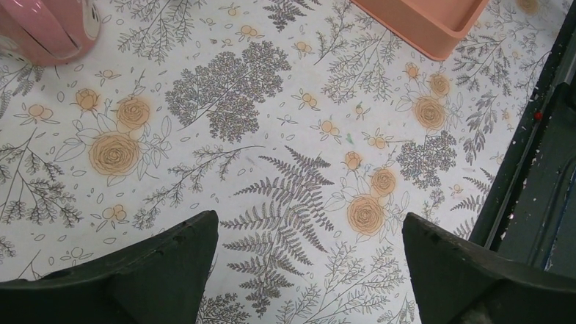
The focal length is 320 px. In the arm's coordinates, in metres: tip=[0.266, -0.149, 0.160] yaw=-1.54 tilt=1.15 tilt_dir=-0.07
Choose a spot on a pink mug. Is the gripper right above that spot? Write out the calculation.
Pink mug: pixel (48, 27)
Going straight down, the gripper lands at: (272, 240)
Gap right in the picture ≈ -0.152 m
Gap up in the picture ≈ 0.117 m
Picture right, in the arm's axes = (cos(yaw), sin(yaw)) = (cos(-1.54), sin(-1.54)) = (0.031, -1.000)
Picture up, in the arm's axes = (-sin(yaw), cos(yaw)) = (1.000, 0.031)
Move = gap right * picture right + gap up * picture up = -0.152 * (0.031, -1.000) + 0.117 * (1.000, 0.031) = (0.112, 0.156) m
Target = tip + move = (0.266, -0.149) + (0.112, 0.156) = (0.378, 0.007) m
Length of the move = sqrt(0.112^2 + 0.156^2) = 0.192 m
Lined up (within 0.02 m)? 0.192 >= 0.02, so no
